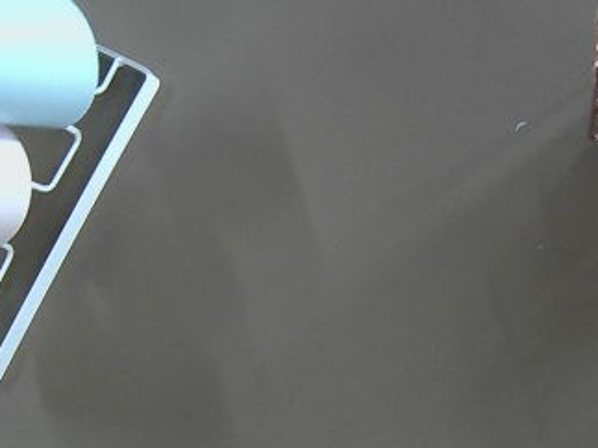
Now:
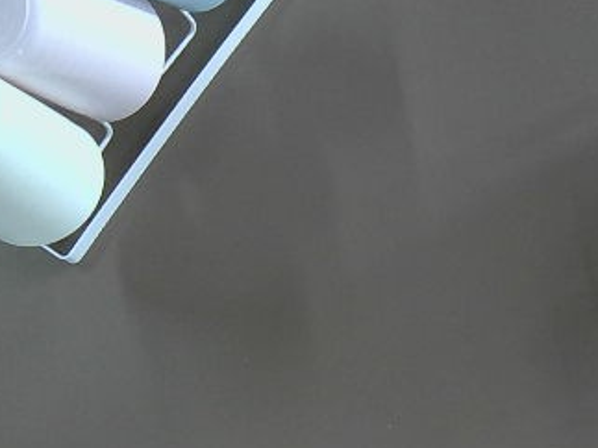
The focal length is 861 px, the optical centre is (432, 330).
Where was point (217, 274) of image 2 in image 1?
[131, 380]
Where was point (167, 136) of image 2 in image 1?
[68, 246]
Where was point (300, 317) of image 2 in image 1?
[217, 413]
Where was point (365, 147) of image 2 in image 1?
[262, 229]
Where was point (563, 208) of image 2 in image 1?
[468, 264]
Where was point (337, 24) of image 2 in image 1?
[220, 108]
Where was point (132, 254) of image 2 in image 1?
[48, 370]
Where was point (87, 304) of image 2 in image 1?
[11, 426]
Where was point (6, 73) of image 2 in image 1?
out of view
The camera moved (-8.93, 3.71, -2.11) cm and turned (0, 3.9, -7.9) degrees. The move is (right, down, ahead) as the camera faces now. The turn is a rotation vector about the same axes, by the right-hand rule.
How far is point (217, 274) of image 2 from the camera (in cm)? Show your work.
In image 1: (131, 380)
Lens distortion: small
Without the rotation = (131, 380) rotated by (0, -3.9, 7.9) degrees = (60, 334)
Parallax in x = 60 - 217 = -157 px
Pixels from centre = 60 - 432 = -372 px
Depth = (focal length * move right - pixels from centre * move ahead) / parallax = (861 * (-8.93) - (-372) * (-2.11)) / (-157) = (-7688.73 - 784.92) / (-157) = -8473.65 / (-157) = 54.0 cm
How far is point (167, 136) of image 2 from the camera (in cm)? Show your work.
In image 1: (68, 246)
Lens distortion: small
Without the rotation = (68, 246) rotated by (0, -3.9, 7.9) degrees = (13, 188)
Parallax in x = 13 - 167 = -154 px
Pixels from centre = 13 - 432 = -419 px
Depth = (focal length * move right - pixels from centre * move ahead) / parallax = (861 * (-8.93) - (-419) * (-2.11)) / (-154) = (-7688.73 - 884.09) / (-154) = -8572.82 / (-154) = 55.7 cm
